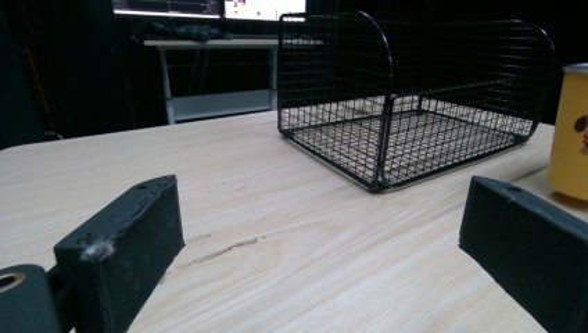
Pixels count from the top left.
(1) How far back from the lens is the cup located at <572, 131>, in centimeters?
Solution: 26.3 centimeters
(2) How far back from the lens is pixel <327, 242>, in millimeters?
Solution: 234 millimeters
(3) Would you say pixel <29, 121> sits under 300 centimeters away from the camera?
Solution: yep
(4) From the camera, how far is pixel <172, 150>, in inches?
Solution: 15.4 inches
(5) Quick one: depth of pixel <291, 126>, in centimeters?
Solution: 48.9 centimeters
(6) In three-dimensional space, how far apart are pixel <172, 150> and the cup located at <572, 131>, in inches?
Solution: 16.7 inches
